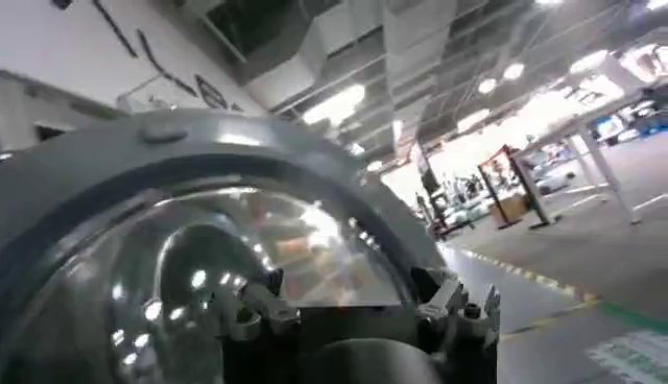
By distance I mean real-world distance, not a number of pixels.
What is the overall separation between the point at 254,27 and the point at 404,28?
103.06 inches

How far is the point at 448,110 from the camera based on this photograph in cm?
923.8

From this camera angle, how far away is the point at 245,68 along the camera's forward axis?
17.040ft

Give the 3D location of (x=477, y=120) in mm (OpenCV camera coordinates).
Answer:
(3830, -1891, 9021)

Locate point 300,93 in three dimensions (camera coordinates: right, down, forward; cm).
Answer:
(-60.4, -188.8, 656.1)

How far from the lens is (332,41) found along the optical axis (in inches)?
230.13

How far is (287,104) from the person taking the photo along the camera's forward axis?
21.970 ft

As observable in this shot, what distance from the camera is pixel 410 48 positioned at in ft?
22.568

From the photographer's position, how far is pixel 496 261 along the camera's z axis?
3.347 m

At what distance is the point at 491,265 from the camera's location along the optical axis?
327.2 cm

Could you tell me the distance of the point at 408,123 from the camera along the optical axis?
30.803 feet

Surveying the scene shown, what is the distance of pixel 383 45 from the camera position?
654.1cm

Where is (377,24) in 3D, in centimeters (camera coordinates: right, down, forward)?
(78.5, -289.7, 591.6)
